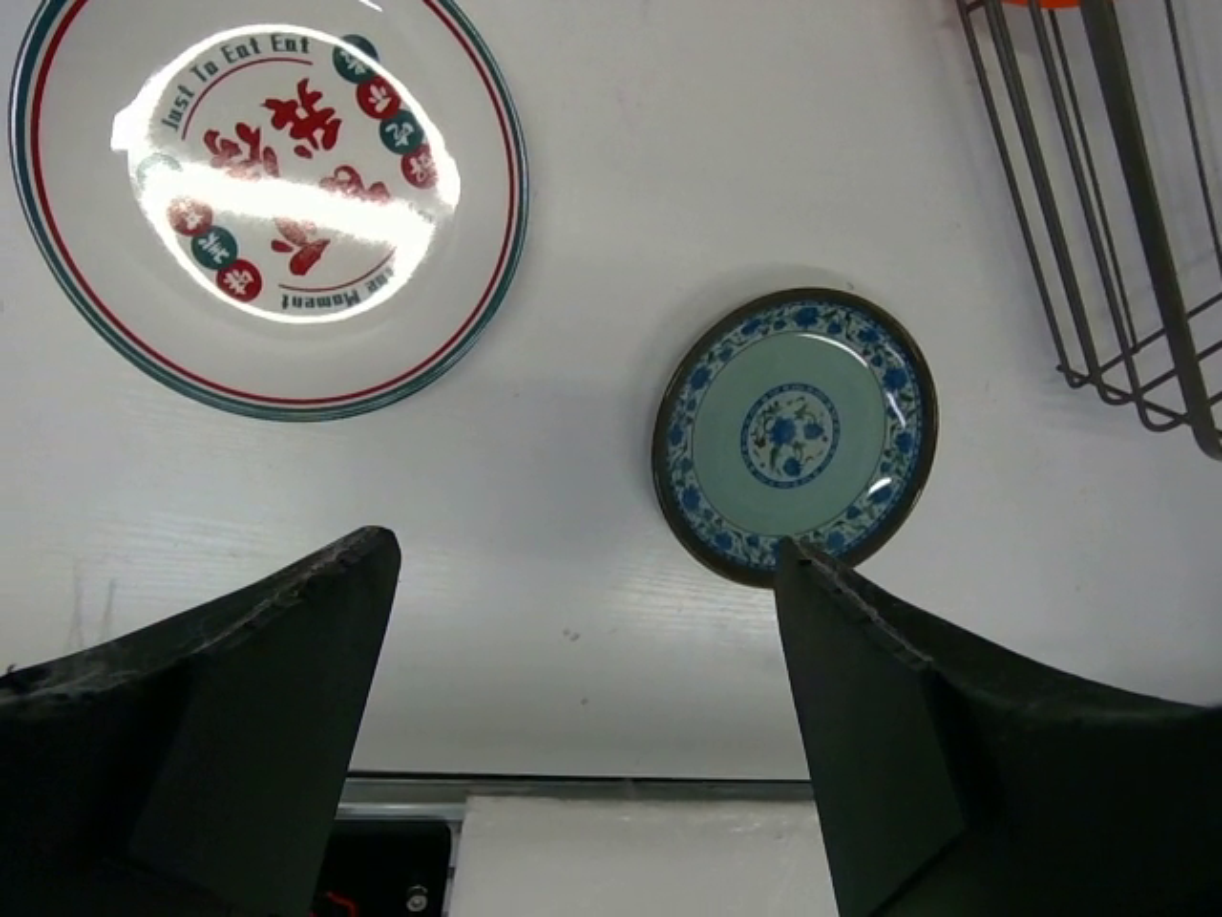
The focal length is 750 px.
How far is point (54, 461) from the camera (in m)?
0.308
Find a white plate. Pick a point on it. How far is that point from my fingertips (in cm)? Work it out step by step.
Where the fingertips would meet: pixel (580, 549), depth: about 14.9 cm
White plate: pixel (277, 209), depth: about 28.9 cm
Ahead = object depth - fingertip depth = 28.9 - 14.9 = 14.0 cm
Right of the fingertips: about -12.3 cm
Down from the fingertips: about -11.6 cm
Straight-line distance = sqrt(ahead^2 + right^2 + down^2) = sqrt(14.0^2 + (-12.3)^2 + (-11.6)^2) = 22.0 cm
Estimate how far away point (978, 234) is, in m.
0.372
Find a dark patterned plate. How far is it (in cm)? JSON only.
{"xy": [795, 428], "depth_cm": 37.6}
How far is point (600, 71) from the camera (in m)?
0.315
